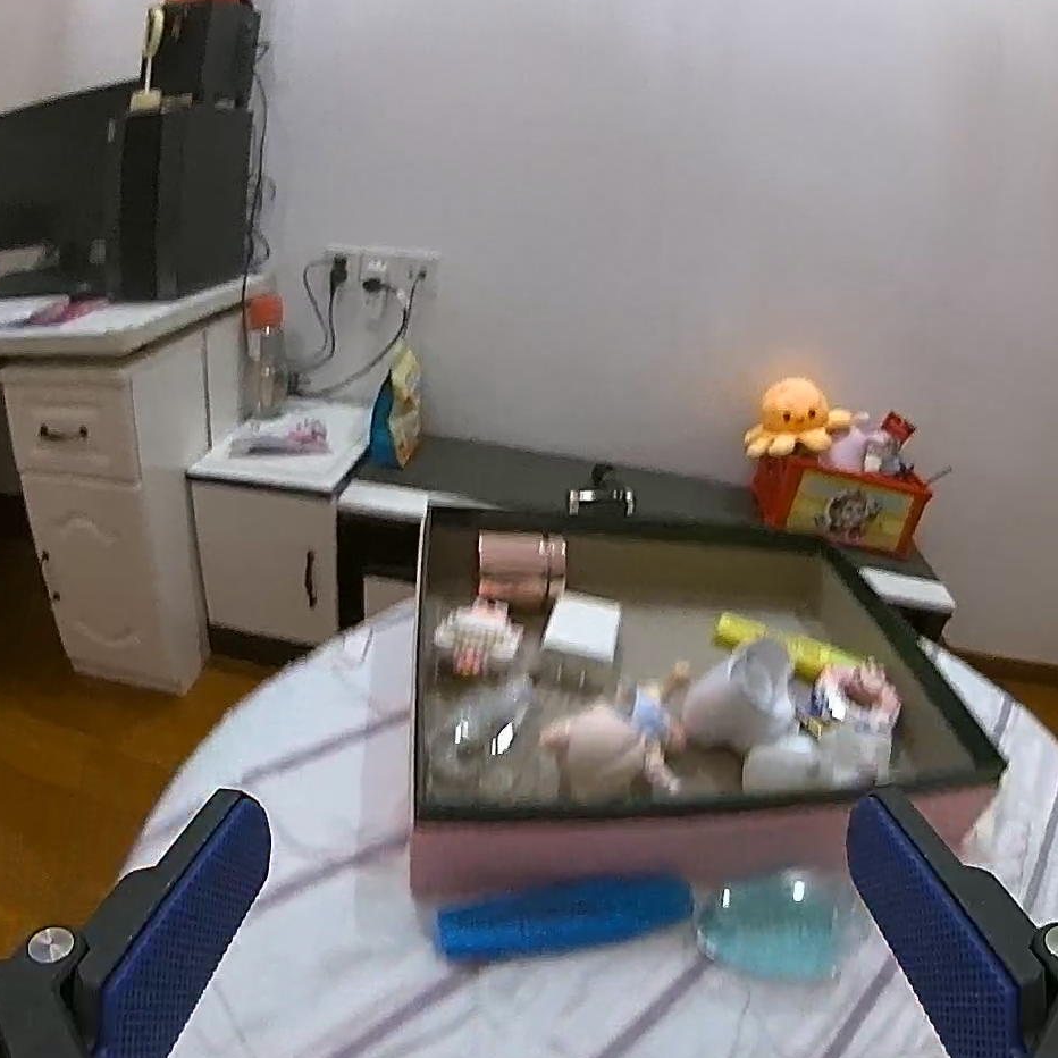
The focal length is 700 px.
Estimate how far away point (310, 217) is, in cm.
122.6
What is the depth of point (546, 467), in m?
1.39
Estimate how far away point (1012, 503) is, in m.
1.44
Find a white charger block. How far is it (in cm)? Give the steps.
Pixel: (584, 627)
Opposite edges: (544, 633), (617, 648)
Span in pixels = sqrt((617 - 544)^2 + (648 - 633)^2) = 75 px
True span ≈ 4.0 cm
Depth = focal length * true span / span in pixels = 700 * 4.0 / 75 = 37.3 cm
